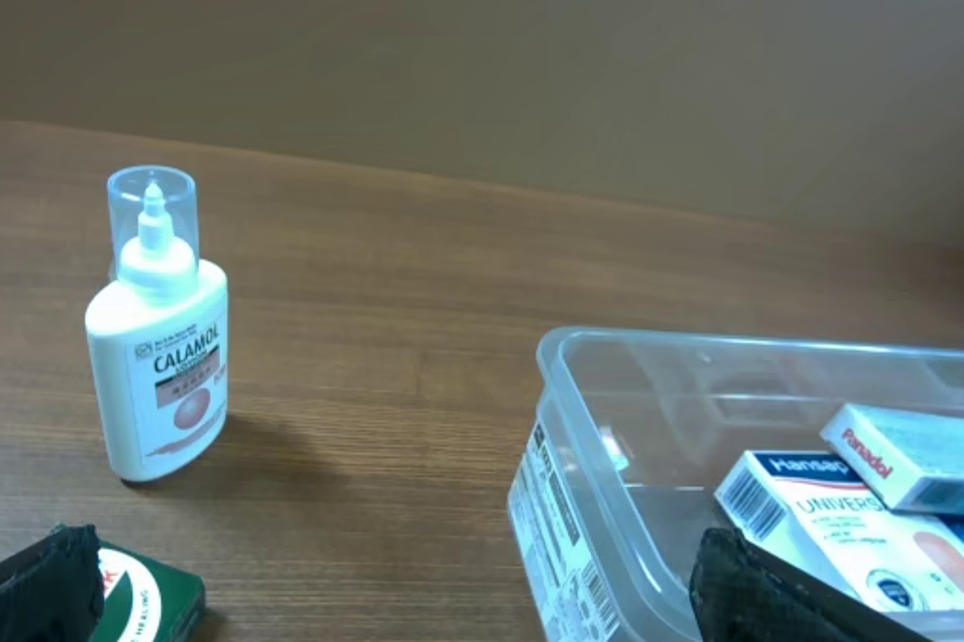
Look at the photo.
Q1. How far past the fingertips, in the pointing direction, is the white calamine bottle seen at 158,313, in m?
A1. 0.140 metres

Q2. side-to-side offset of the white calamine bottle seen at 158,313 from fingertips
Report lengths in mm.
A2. 90 millimetres left

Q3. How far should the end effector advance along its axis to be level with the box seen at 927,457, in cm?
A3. 15.4 centimetres

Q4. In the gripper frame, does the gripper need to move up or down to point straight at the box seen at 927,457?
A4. down

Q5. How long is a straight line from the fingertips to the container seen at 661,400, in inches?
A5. 8.9 inches

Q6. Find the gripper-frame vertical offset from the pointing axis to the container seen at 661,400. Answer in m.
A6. 0.077 metres down

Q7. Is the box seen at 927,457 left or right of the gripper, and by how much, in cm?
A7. 23.9 centimetres right

